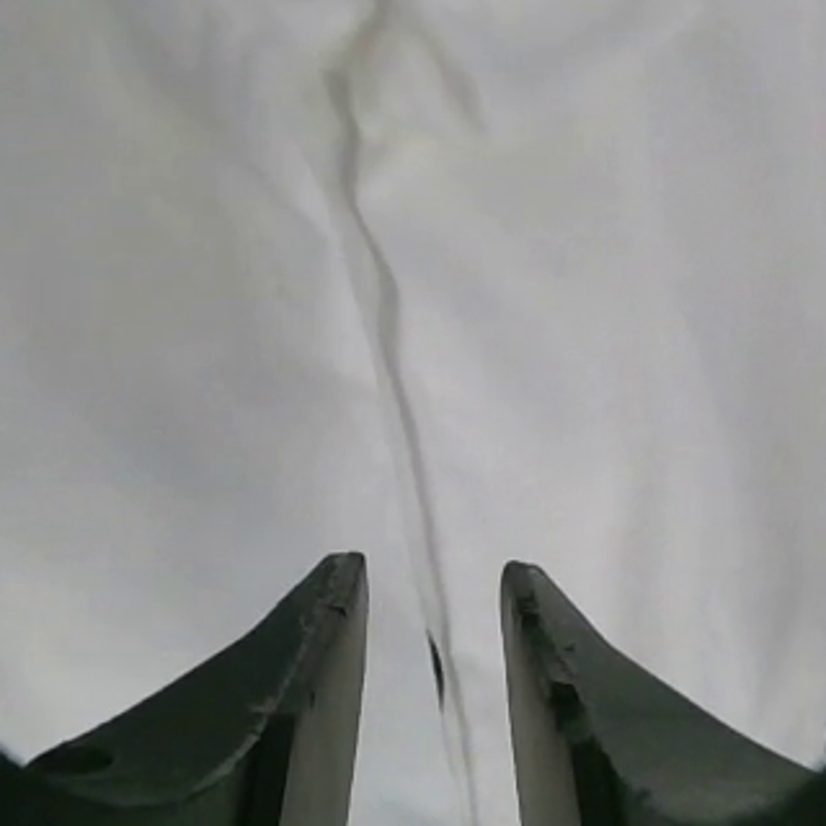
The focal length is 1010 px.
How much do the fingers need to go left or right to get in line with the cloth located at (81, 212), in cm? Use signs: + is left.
6.9
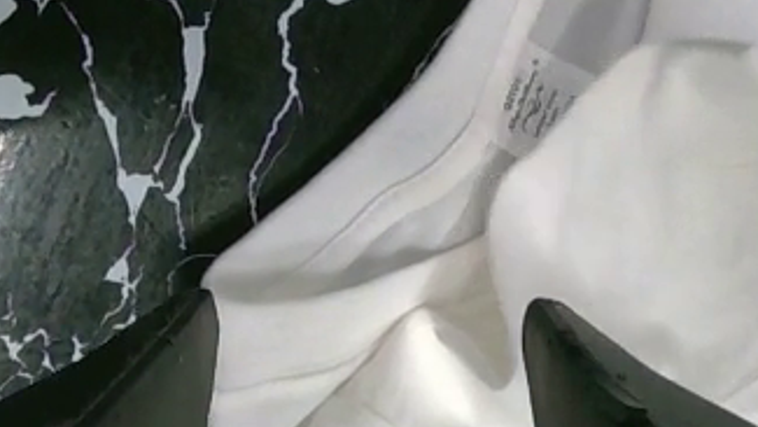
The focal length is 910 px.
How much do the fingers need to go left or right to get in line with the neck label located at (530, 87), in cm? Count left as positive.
-4.1
